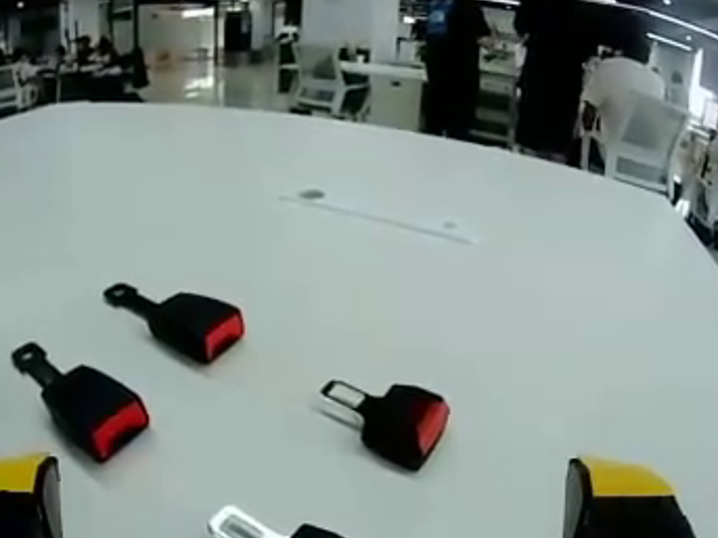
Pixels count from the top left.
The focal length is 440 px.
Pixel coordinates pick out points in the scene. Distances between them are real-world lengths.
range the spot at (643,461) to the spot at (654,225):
767 mm
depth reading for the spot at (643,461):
291 mm
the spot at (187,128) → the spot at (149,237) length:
710 mm
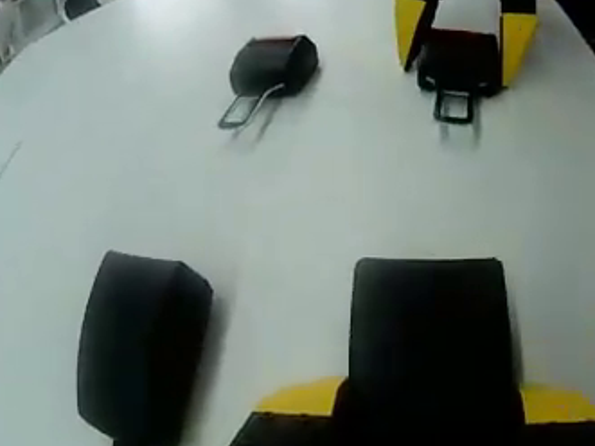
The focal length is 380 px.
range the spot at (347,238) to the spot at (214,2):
393 mm
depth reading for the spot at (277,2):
358 mm
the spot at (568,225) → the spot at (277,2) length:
355 mm
